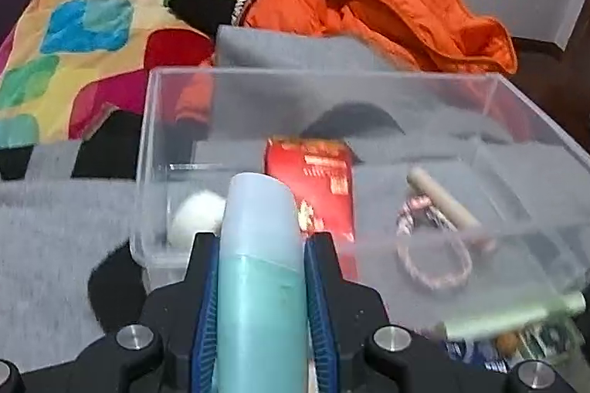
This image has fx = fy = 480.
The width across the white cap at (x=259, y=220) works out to 2cm.
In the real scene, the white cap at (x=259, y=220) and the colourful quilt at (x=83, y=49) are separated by 56cm, point to point.
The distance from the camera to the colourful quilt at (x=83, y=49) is 60cm.
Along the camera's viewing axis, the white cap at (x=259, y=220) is 11cm out.
